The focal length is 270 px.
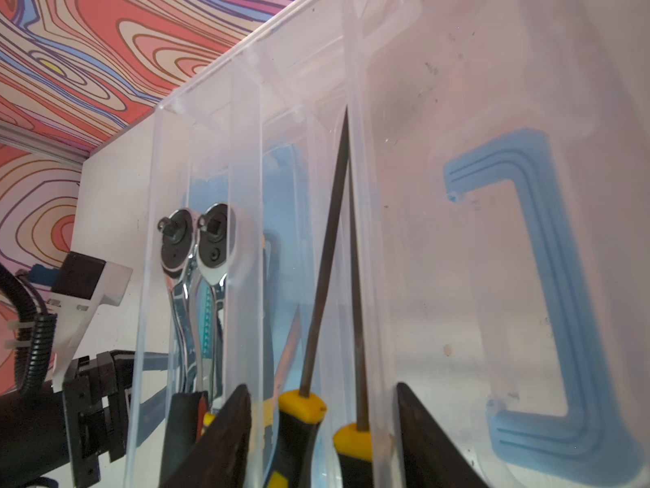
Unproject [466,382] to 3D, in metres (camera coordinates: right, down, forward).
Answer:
(0.100, 0.093, 0.198)

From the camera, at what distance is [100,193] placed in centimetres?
58.2

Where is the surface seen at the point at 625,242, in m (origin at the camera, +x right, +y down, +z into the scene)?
(0.180, -0.001, 0.170)

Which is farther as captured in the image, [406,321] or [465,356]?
[406,321]

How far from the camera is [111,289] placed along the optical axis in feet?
0.709

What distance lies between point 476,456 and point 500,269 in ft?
0.393

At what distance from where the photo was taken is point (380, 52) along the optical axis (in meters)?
0.278

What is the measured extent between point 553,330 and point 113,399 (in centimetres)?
30.5

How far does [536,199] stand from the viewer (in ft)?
0.639

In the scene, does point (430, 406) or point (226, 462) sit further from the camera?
point (430, 406)

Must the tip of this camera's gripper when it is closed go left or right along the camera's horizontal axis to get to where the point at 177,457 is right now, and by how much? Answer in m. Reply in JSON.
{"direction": "left", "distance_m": 0.064}

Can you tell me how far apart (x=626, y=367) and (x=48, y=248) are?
38.16 inches

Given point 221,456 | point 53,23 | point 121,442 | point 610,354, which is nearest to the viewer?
point 221,456

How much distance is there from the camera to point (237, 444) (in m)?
0.077

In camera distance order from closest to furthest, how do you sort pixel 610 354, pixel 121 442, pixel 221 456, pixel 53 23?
pixel 221 456
pixel 610 354
pixel 121 442
pixel 53 23

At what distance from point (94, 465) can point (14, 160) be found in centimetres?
77.7

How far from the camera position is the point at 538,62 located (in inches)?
8.16

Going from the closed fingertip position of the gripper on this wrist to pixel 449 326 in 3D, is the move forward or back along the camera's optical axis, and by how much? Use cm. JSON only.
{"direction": "forward", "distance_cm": 11.4}

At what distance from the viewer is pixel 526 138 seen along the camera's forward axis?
203 millimetres

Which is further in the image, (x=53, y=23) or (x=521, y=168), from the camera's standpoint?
(x=53, y=23)

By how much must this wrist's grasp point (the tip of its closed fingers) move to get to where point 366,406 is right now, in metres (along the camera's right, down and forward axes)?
(0.016, -0.007, -0.017)

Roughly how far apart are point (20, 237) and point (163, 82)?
489mm

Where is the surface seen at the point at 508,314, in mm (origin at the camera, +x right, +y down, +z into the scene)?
(126, 45, 192)

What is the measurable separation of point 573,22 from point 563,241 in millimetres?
149

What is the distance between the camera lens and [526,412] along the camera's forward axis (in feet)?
0.589

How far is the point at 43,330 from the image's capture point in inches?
7.06

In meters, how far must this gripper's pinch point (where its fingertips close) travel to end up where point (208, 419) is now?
0.068
